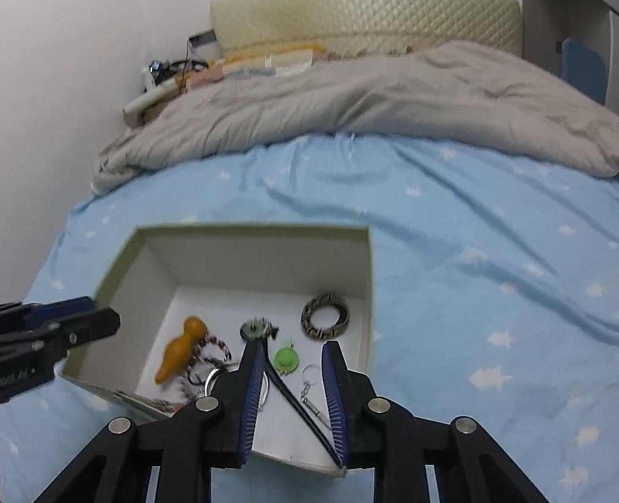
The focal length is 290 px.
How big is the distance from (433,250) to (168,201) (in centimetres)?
47.0

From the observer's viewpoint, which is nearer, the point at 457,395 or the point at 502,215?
the point at 457,395

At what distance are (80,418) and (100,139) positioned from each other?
1330mm

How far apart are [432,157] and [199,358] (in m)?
0.49

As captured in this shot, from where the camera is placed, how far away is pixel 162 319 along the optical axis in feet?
1.04

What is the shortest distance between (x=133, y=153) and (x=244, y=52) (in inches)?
45.58

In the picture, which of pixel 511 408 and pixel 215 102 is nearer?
pixel 511 408

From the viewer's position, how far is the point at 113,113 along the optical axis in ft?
3.64

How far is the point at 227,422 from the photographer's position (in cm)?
6.8

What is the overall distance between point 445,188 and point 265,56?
3.861ft

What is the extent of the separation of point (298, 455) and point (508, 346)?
23.6 cm

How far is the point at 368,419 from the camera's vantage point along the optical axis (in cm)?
7.0

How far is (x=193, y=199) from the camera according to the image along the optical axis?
1.632 feet

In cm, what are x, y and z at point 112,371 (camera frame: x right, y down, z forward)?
(-19.9, 11.9, 22.6)

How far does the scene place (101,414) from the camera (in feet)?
0.77

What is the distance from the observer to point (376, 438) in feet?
0.21

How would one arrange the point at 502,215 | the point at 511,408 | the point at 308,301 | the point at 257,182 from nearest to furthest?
the point at 511,408, the point at 308,301, the point at 502,215, the point at 257,182

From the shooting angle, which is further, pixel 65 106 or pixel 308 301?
pixel 65 106

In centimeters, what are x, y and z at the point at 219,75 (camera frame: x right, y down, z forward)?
(-40.4, -84.8, 115.0)

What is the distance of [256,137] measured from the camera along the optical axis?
1.891ft

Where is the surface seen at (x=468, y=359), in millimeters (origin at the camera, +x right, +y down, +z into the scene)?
(160, 102, 243)

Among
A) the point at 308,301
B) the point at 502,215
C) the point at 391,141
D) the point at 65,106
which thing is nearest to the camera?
the point at 308,301

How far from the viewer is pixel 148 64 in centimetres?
129.8
